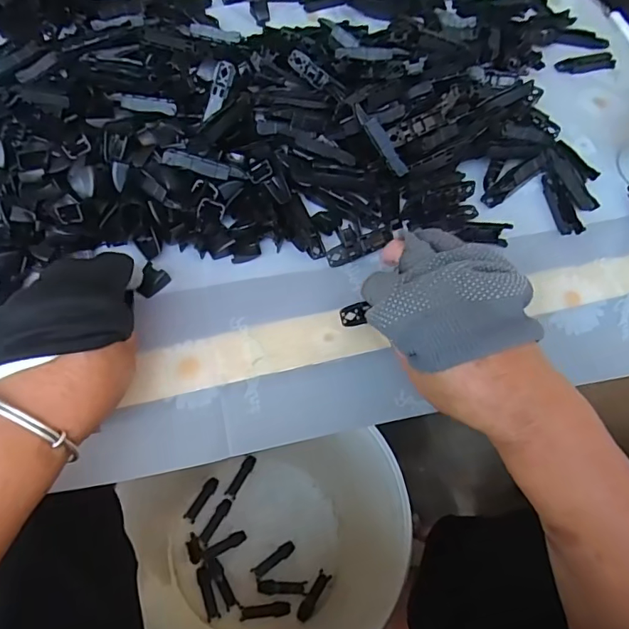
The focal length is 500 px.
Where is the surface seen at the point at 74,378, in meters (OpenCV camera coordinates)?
(-0.127, 0.034, 0.266)

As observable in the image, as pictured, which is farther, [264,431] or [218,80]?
[218,80]

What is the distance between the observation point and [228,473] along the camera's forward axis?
0.78 m

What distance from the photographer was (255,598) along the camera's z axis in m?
0.70

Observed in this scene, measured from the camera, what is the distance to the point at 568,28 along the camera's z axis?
1.792ft

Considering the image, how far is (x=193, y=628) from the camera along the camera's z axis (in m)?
0.67

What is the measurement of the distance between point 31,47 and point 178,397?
0.35 meters

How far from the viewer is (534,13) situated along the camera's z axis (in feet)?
1.82

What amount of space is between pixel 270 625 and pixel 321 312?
53.8cm

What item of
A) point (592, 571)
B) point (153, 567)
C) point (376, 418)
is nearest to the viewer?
point (592, 571)

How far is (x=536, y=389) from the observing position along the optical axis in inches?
11.08

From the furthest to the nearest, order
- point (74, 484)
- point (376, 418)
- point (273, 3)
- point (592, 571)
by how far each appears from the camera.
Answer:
point (273, 3)
point (376, 418)
point (74, 484)
point (592, 571)

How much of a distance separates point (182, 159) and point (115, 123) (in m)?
0.07

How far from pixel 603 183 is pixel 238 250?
0.32 meters

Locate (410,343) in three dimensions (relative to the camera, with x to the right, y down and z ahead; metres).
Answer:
(0.057, 0.017, 0.298)

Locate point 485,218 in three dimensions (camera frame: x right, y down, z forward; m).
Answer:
(0.139, -0.078, 0.409)

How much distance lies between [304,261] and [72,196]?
7.07 inches

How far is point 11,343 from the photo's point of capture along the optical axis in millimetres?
269

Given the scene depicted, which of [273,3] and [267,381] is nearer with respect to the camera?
[267,381]

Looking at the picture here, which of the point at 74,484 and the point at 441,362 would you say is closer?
the point at 441,362

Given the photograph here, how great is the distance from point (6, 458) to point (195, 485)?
0.56 m

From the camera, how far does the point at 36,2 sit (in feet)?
1.60

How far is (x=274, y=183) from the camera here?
1.301ft
